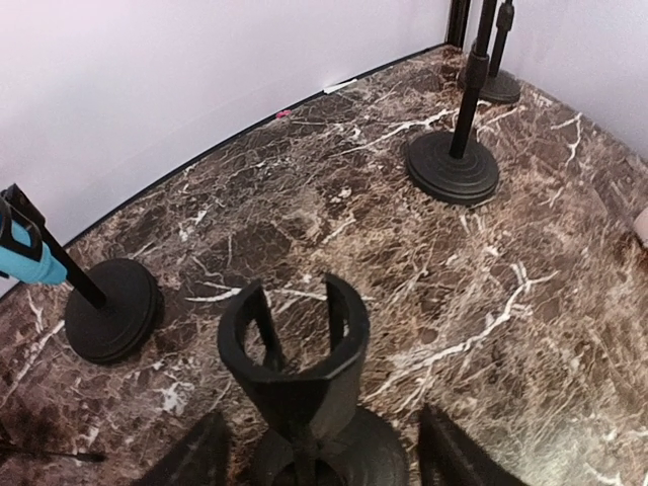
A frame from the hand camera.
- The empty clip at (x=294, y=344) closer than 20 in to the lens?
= yes
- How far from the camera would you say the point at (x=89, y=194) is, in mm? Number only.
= 366
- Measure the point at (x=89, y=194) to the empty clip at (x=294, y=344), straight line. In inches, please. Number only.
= 12.3
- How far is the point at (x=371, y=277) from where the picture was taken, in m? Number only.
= 0.307
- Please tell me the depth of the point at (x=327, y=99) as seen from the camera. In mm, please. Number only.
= 476
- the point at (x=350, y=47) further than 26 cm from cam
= yes
